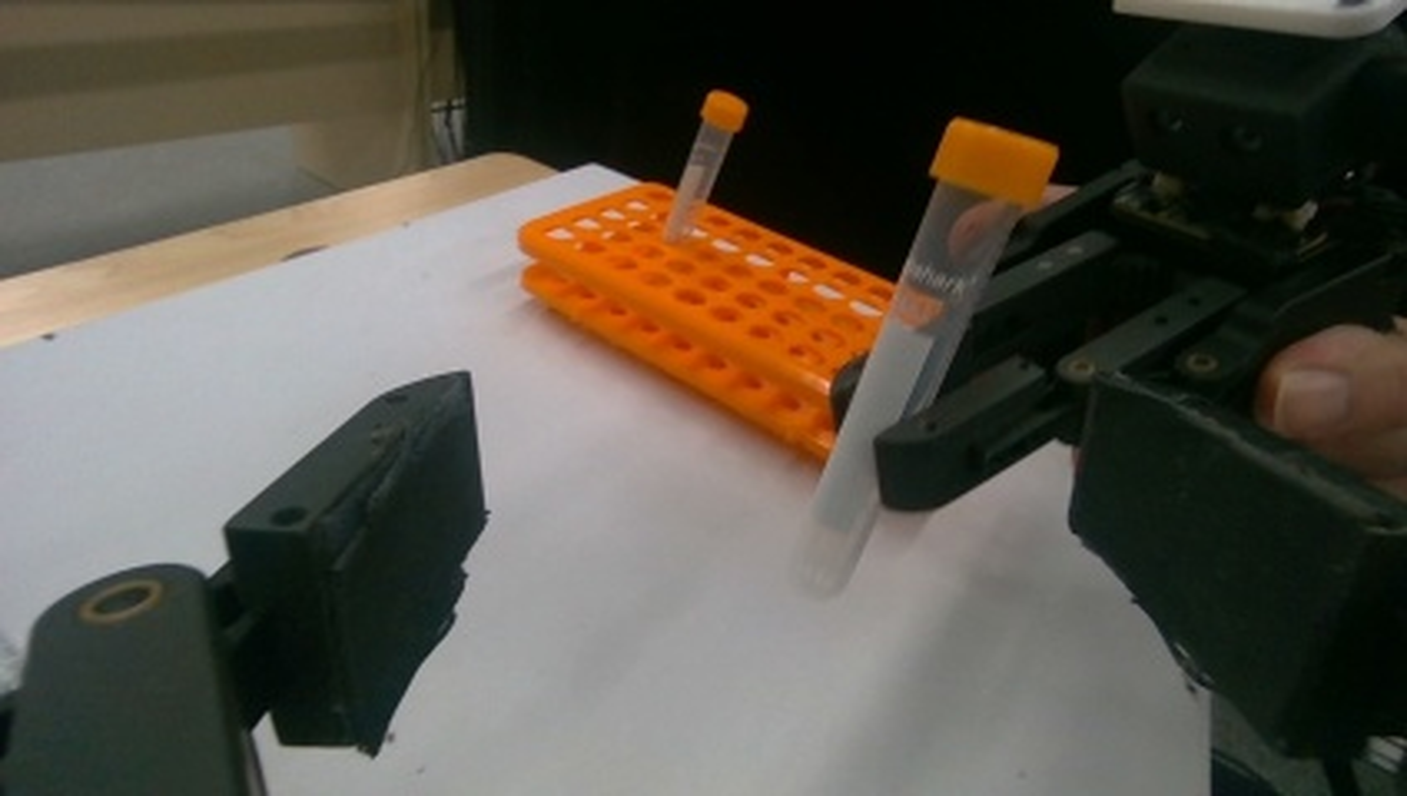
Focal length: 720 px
<question>Can you see whether the orange-capped tube at (725,107) or the orange cap at (993,160) is farther from the camera?</question>
<answer>the orange-capped tube</answer>
<question>Give me the depth of the orange plastic rack. Report lengths in mm.</question>
<answer>~357 millimeters</answer>
<question>I'm curious how wide the orange cap at (993,160) is. Report lengths in mm.</question>
<answer>~11 millimeters</answer>
